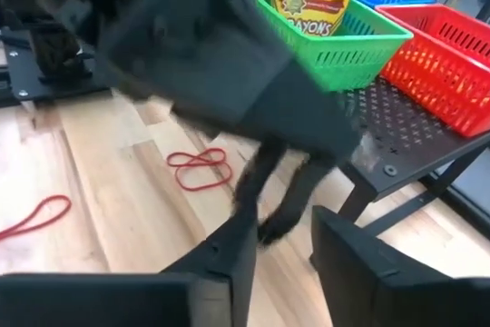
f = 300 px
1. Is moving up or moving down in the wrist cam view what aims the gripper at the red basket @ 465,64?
up
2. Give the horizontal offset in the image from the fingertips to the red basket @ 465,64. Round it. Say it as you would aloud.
right by fifteen centimetres
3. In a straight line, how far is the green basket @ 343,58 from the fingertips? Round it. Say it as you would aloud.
seventeen centimetres
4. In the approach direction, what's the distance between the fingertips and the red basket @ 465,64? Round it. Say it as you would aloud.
fourteen centimetres
